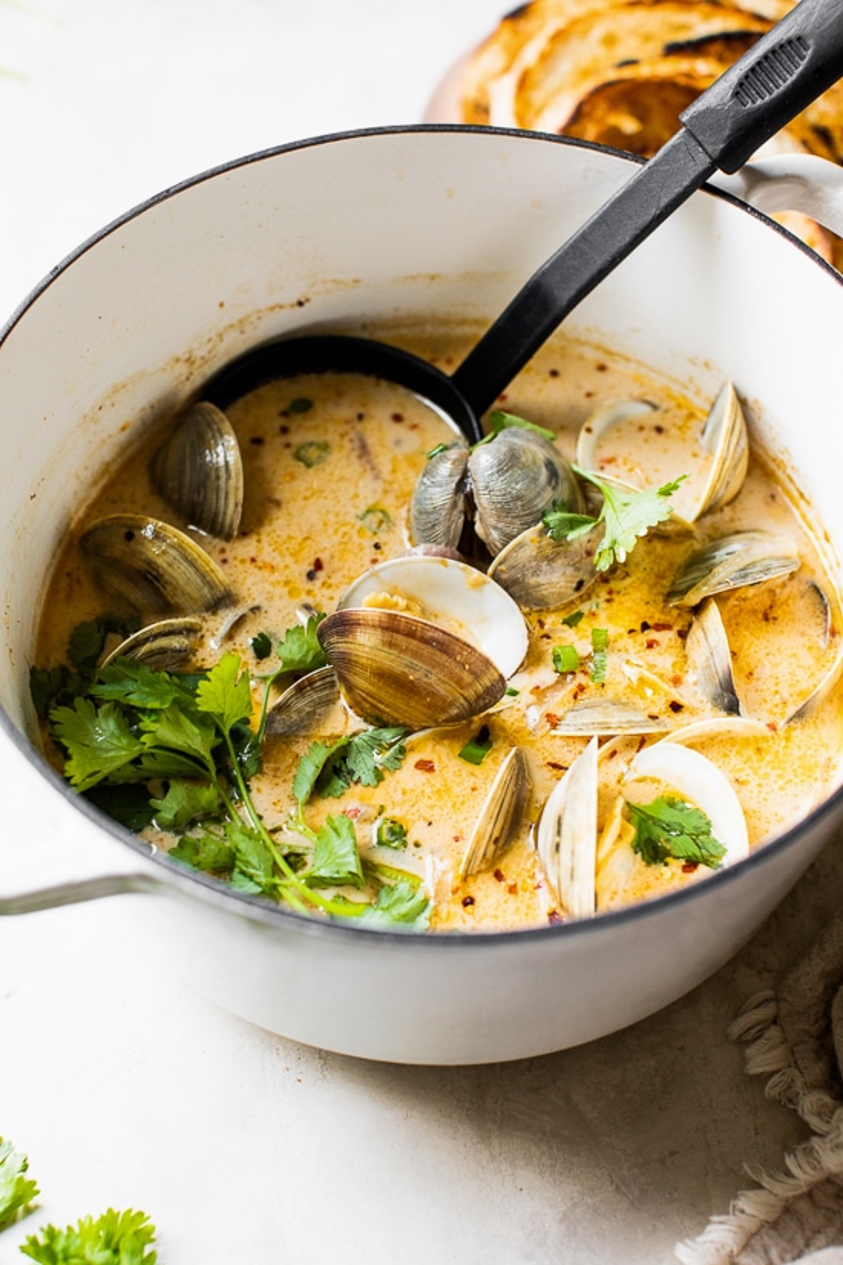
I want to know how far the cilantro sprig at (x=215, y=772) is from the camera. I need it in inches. 20.7 in
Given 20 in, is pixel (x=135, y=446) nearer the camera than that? No
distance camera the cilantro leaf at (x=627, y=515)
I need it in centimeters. 55.7 cm
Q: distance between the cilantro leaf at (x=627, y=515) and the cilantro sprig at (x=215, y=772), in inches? 5.2 in
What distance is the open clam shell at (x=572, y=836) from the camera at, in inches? 19.8 in
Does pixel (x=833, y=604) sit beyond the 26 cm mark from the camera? Yes
